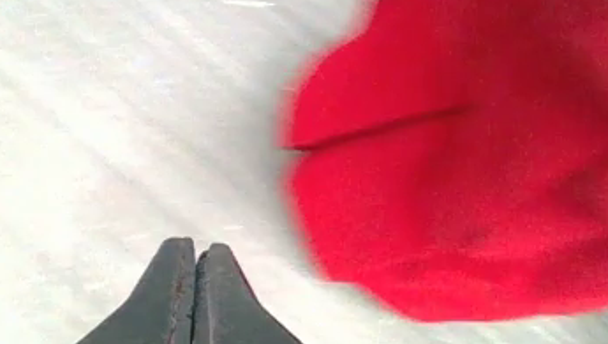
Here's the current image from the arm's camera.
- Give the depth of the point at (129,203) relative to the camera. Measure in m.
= 0.425
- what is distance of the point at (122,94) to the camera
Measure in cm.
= 44.1
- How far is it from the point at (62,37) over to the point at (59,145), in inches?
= 2.6
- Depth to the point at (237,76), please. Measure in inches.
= 18.5
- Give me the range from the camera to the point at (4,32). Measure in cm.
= 42.5
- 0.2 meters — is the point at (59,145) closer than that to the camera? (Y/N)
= N
